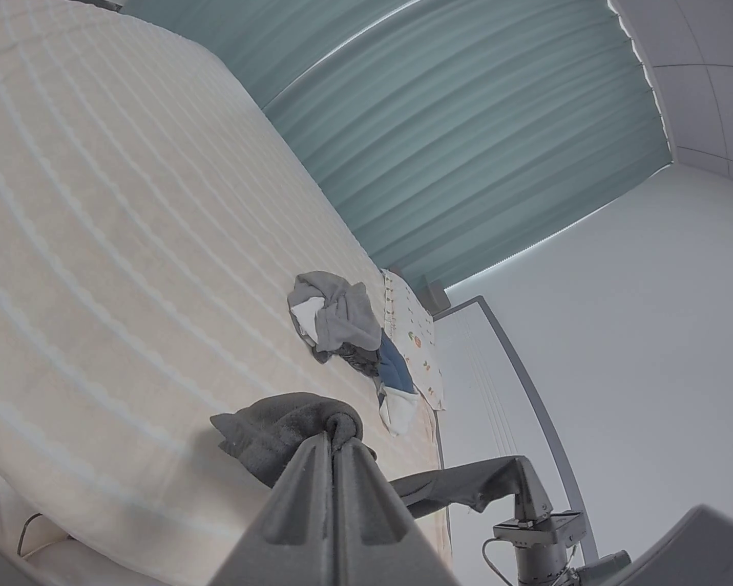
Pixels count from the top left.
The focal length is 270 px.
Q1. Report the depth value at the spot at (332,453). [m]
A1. The spot at (332,453) sits about 0.079 m away.

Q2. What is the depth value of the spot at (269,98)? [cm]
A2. The spot at (269,98) sits about 135.2 cm away.

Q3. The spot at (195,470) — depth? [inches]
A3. 9.1 in or so.

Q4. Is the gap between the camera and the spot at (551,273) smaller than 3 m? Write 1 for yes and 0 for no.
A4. 1

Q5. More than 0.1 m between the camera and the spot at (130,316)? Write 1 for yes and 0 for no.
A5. 1

